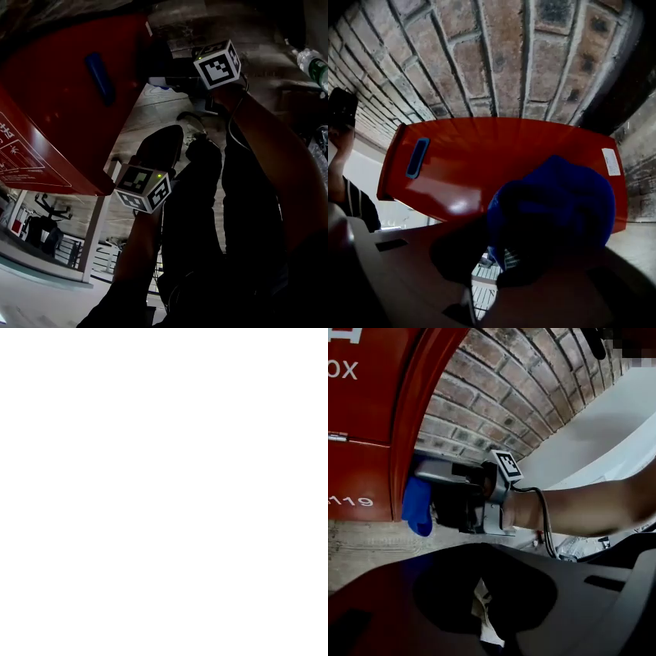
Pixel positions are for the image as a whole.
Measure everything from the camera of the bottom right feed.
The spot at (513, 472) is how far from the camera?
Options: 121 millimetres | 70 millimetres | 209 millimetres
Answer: 209 millimetres
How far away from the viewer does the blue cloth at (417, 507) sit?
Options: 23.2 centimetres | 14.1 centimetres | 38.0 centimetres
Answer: 14.1 centimetres
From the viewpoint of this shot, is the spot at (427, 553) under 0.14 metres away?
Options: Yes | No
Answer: No
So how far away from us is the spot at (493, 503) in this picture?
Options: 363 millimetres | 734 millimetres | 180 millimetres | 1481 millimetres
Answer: 180 millimetres
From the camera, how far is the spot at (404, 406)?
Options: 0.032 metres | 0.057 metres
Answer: 0.057 metres
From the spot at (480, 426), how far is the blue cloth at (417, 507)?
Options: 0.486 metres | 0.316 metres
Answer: 0.316 metres
